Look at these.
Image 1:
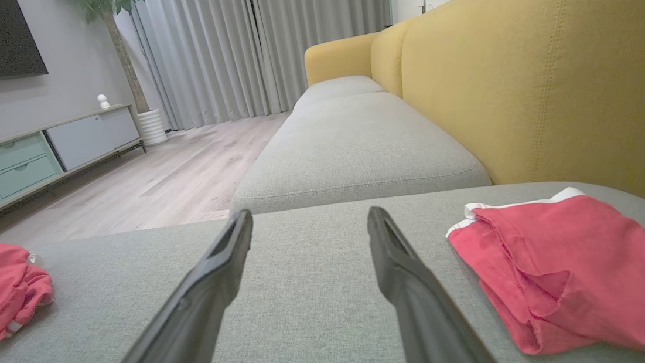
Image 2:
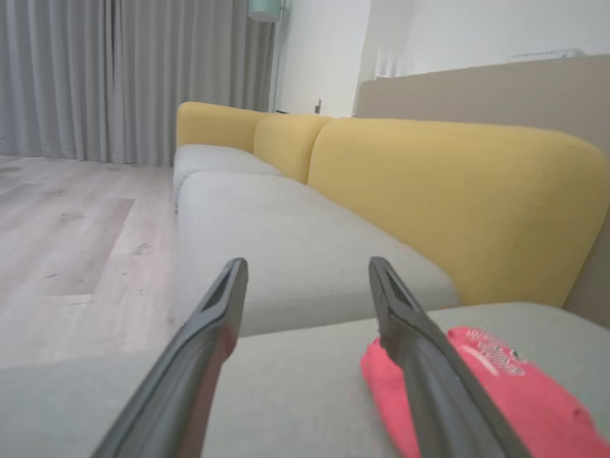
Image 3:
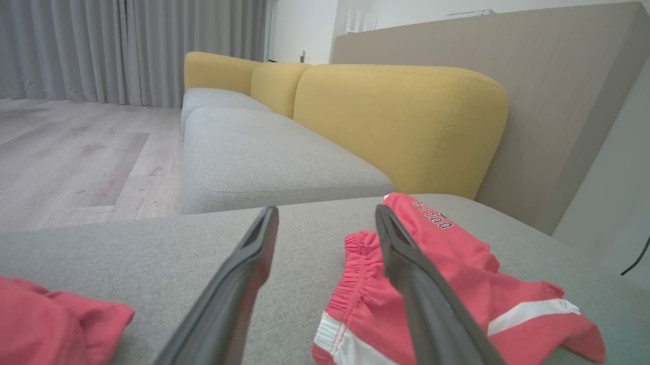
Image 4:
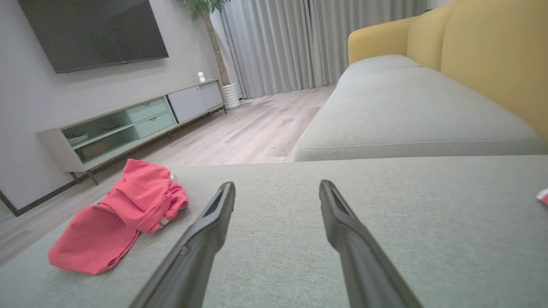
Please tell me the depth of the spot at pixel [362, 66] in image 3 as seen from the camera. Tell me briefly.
Roughly 1.05 meters.

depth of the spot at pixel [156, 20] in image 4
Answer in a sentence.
I'd say 2.43 meters.

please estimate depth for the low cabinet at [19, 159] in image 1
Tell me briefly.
Roughly 1.65 meters.

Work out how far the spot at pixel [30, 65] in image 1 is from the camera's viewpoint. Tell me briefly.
About 2.01 meters from the camera.

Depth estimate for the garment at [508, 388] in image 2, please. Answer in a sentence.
It's roughly 0.24 meters from the lens.

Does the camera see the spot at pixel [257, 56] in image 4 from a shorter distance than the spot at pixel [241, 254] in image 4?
Nope.

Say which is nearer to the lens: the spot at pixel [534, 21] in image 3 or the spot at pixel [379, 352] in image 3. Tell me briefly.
Closer: the spot at pixel [379, 352] in image 3

